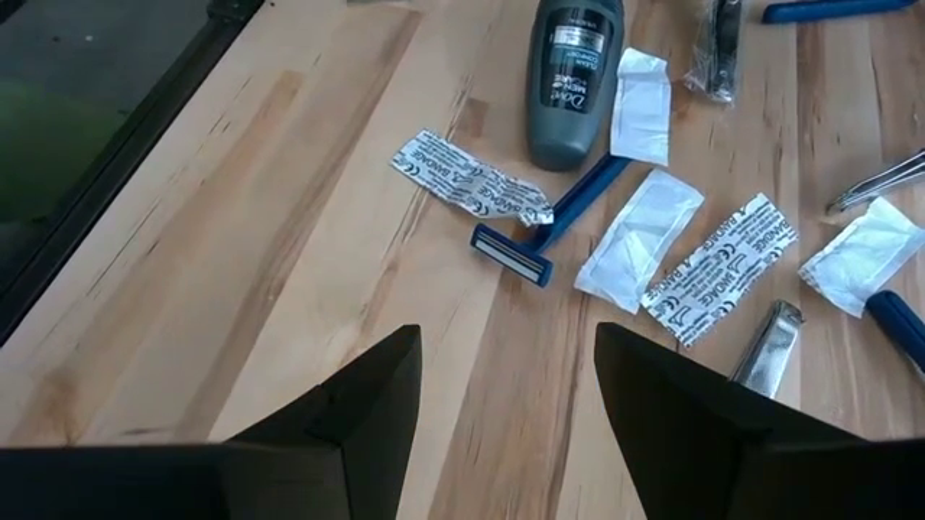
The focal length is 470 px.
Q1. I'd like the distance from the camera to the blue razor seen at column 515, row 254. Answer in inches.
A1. 7.7 inches

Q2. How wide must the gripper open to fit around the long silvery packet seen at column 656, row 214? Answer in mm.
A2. 27 millimetres

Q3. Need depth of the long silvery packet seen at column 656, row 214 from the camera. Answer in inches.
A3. 8.7 inches

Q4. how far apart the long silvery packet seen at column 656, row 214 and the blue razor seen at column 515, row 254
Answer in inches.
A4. 3.0 inches

